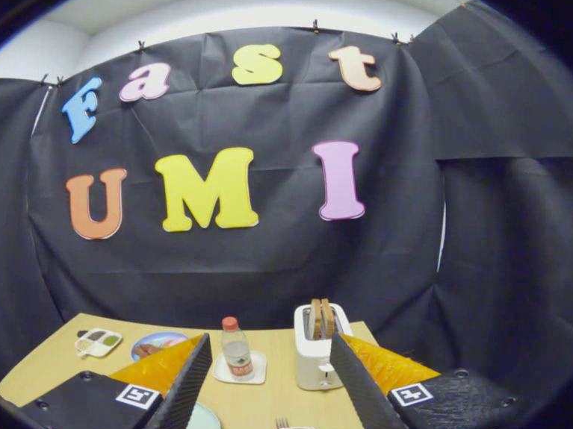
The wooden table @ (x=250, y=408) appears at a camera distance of 34.3 centimeters.
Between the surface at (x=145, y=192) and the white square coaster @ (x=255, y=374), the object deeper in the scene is the surface at (x=145, y=192).
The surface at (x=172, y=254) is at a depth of 77.2 centimeters.
